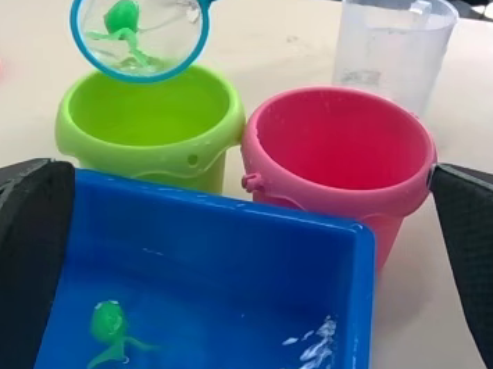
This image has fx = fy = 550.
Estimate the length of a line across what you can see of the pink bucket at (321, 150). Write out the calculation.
Physical size ≈ 10.0 cm
Endpoints: (254, 113), (420, 204)
Apparent size = sqrt((420 - 254)^2 + (204 - 113)^2) = 189 px
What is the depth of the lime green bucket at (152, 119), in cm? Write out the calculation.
Physical size ≈ 10.1 cm
Endpoints: (61, 103), (240, 136)
Apparent size = sqrt((240 - 61)^2 + (136 - 103)^2) = 182 px
Distance from the camera = focal length * physical size / apparent size = 550 * 10.1 / 182 = 30.5 cm
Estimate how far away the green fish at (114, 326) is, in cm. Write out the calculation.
Physical size ≈ 2.9 cm
Endpoints: (109, 301), (122, 361)
Apparent size = sqrt((122 - 109)^2 + (361 - 301)^2) = 61 px
Distance from the camera = focal length * physical size / apparent size = 550 * 2.9 / 61 = 26.1 cm
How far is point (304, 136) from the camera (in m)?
0.334
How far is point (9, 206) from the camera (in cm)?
6.9
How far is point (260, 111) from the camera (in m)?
0.306
